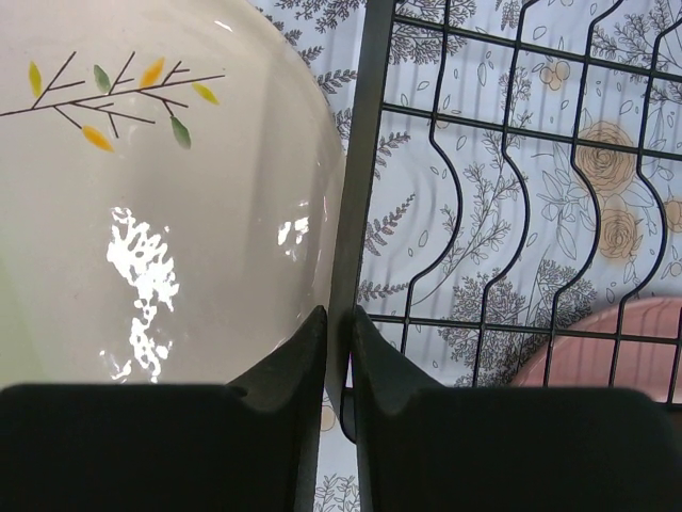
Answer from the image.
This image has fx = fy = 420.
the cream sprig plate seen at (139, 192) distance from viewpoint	17.6 centimetres
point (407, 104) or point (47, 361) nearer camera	point (47, 361)
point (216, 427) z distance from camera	3.7 centimetres
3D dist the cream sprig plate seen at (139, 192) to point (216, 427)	16.3 centimetres
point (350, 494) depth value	20.7 centimetres
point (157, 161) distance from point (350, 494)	18.1 centimetres
